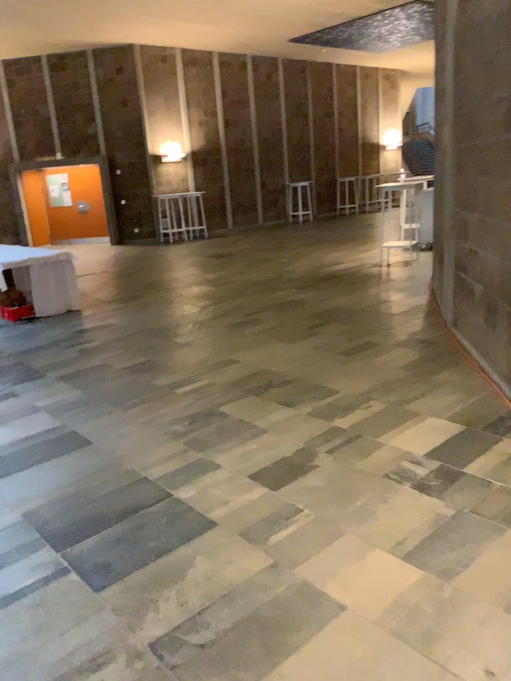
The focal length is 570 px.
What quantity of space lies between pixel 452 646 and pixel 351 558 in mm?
513

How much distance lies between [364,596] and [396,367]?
2448mm

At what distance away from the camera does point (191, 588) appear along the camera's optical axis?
2.13 m

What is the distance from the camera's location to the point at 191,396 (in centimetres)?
400

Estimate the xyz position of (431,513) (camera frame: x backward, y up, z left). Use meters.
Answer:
(-2.47, -0.78, -0.77)

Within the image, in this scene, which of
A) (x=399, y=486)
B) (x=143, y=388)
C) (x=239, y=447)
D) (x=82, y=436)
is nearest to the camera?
(x=399, y=486)

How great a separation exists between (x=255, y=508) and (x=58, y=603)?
3.00 ft

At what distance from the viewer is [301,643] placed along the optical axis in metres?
1.84

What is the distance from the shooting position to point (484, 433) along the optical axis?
3.14m

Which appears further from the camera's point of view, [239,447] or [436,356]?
[436,356]

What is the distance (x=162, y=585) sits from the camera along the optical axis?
2154 millimetres

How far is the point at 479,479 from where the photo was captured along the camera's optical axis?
8.87 ft

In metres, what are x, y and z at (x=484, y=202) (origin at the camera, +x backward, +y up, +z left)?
(-3.75, 0.86, -1.52)

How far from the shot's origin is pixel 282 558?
226 centimetres

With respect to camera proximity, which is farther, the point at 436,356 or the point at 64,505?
the point at 436,356

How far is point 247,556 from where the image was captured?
2287 millimetres

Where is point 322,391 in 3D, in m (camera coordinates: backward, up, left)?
(-3.94, -0.40, -0.47)

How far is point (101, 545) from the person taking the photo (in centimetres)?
242

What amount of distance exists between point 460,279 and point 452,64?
1.67 metres

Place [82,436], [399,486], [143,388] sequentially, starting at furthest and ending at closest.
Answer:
1. [143,388]
2. [82,436]
3. [399,486]

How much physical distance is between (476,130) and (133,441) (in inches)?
119

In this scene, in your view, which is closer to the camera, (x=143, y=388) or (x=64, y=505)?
(x=64, y=505)

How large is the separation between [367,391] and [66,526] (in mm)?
2134
